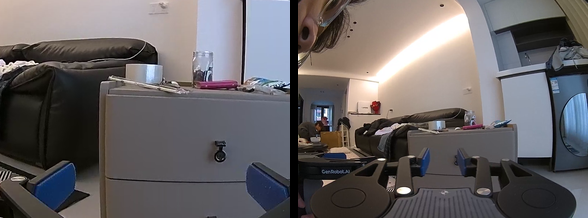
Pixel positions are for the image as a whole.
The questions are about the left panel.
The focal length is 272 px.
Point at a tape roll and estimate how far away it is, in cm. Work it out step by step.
Position in the image: (144, 73)
Edges: (125, 72), (162, 74)
Apparent size = √((162 - 125)² + (74 - 72)²) = 37 px
Actual size ≈ 9.3 cm
Distance from the camera = focal length × actual size / apparent size = 272 × 9.3 / 37 = 68.4 cm
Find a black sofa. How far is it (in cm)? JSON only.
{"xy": [19, 102], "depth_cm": 115.1}
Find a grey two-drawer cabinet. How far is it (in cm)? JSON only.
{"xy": [208, 131], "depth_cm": 48.5}
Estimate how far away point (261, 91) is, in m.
0.569
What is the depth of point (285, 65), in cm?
120.6
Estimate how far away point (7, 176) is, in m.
1.064
